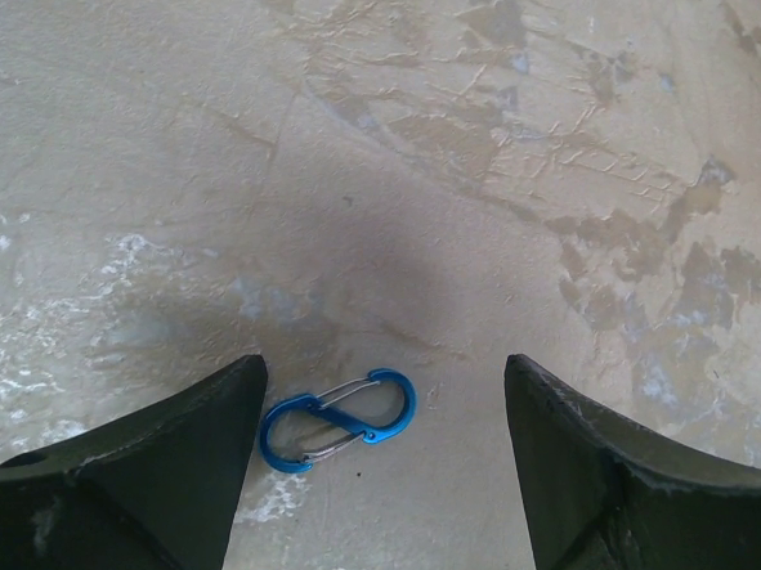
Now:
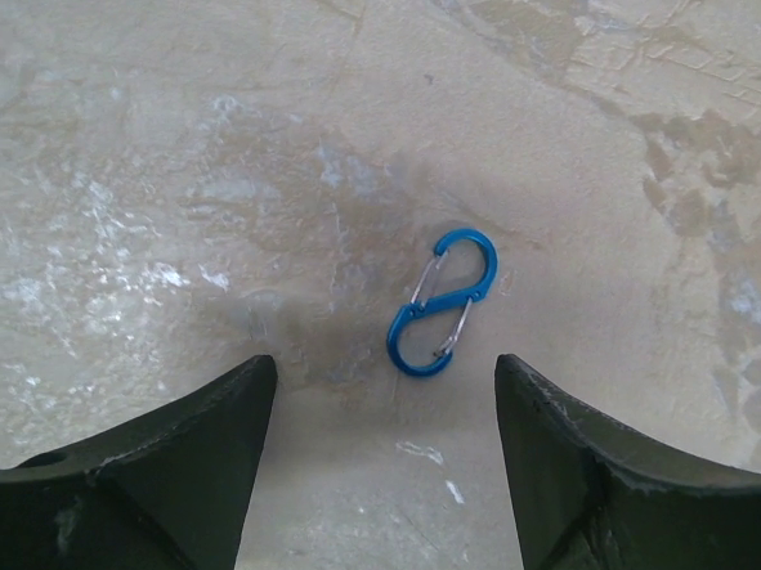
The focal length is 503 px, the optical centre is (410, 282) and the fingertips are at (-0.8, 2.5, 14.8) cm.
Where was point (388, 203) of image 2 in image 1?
[310, 331]
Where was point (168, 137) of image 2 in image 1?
[67, 283]
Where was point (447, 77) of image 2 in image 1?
[367, 198]
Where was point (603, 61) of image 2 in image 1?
[518, 170]
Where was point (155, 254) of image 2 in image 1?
[56, 411]
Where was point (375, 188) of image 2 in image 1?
[297, 317]
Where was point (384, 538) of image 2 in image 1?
out of view
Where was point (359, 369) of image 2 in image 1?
[288, 501]
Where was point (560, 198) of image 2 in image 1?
[483, 308]
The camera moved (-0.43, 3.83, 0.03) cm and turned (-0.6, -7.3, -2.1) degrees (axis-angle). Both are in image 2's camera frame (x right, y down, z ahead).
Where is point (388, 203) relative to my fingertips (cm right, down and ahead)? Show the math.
Same point in image 1: (310, 331)
Lens distortion: small
Without the rotation = (310, 331) rotated by (0.6, 7.3, 2.1) degrees = (374, 322)
Disparity in y = 322 - 203 = 119 px
Pixels from centre = 322 - 282 = 40 px
Depth = (focal length * move down - pixels from centre * move ahead) / disparity = (503 * 3.83 - 40 * 0.03) / 119 = (1926.49 - 1.2) / 119 = 1925.29 / 119 = 16.2 cm
Right of the camera = (x - centre x) * depth / focal length = (388 - 410) * 16.2 / 503 = -0.7 cm
Down from the camera = (y - centre y) * depth / focal length = (203 - 282) * 16.2 / 503 = -2.5 cm
From the fingertips = (right, down, depth) - fingertips = (-0.7, -2.5, 16.2) - (-0.8, 2.5, 14.8) = (0.1, -5.0, 1.4) cm
Between the fingers? no
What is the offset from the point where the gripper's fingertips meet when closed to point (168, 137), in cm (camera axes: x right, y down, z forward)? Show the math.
Same point in image 1: (67, 283)
Lens distortion: small
Without the rotation = (67, 283) rotated by (0.6, 7.3, 2.1) degrees = (154, 267)
Disparity in y = 267 - 137 = 130 px
Pixels from centre = 267 - 282 = -15 px
Depth = (focal length * move down - pixels from centre * move ahead) / disparity = (503 * 3.83 - (-15) * 0.03) / 130 = (1926.49 - (-0.45)) / 130 = 1926.94 / 130 = 14.8 cm
Right of the camera = (x - centre x) * depth / focal length = (168 - 410) * 14.8 / 503 = -7.1 cm
Down from the camera = (y - centre y) * depth / focal length = (137 - 282) * 14.8 / 503 = -4.3 cm
From the fingertips = (right, down, depth) - fingertips = (-7.1, -4.3, 14.8) - (-0.8, 2.5, 14.8) = (-6.3, -6.8, 0.0) cm
Between the fingers? no
